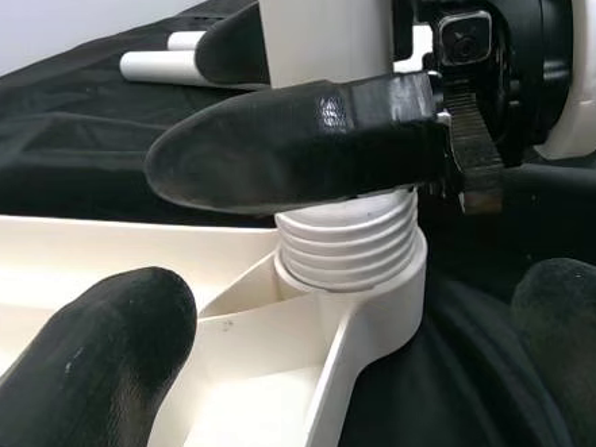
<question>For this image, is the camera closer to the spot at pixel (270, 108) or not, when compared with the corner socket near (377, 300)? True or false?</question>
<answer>true</answer>
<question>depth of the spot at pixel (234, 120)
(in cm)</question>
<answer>11.7 centimetres</answer>
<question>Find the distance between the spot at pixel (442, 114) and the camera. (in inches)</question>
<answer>4.7 inches</answer>
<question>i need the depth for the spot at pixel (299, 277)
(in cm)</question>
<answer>19.1 centimetres</answer>
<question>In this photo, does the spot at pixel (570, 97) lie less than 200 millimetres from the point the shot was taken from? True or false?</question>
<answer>true</answer>
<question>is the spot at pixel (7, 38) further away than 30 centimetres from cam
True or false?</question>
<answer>true</answer>
